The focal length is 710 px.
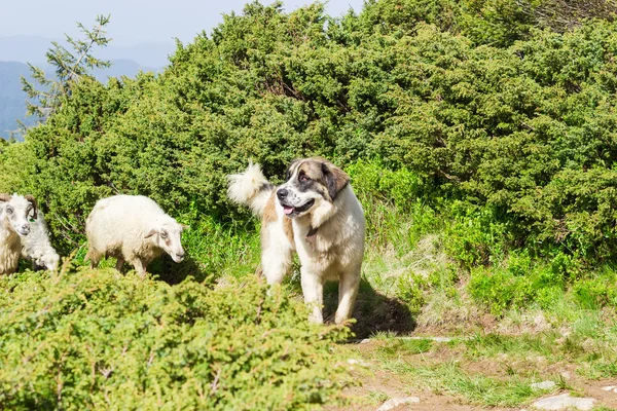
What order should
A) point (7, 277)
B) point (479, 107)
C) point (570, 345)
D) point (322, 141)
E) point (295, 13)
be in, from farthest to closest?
1. point (295, 13)
2. point (322, 141)
3. point (479, 107)
4. point (570, 345)
5. point (7, 277)

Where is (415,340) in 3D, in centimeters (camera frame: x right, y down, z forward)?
(100, 126, 660)

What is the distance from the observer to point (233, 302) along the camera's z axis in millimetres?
3598

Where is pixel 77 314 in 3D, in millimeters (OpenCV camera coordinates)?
(-1151, 546, 3520)

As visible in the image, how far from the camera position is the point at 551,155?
23.0 ft

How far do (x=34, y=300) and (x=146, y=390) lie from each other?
984 mm

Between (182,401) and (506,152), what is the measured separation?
513 centimetres

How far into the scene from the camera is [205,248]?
385 inches

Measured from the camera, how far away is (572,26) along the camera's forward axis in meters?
11.2

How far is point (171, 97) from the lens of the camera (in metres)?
11.5

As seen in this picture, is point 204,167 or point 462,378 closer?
point 462,378

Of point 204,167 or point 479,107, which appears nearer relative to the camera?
point 479,107

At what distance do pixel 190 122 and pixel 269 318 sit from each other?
296 inches

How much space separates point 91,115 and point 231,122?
3.56m

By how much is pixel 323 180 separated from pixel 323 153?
2.63m

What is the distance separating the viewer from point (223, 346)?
3.07 metres

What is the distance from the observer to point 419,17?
44.5ft

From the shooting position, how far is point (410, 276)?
7684mm

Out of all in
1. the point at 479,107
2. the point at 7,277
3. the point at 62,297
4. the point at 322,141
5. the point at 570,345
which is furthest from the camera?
the point at 322,141

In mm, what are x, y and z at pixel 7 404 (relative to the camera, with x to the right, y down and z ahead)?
(-1308, 866, 3070)

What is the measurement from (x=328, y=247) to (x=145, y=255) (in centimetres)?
353

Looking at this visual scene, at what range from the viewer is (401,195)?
8336 millimetres

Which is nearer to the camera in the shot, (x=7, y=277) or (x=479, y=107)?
(x=7, y=277)
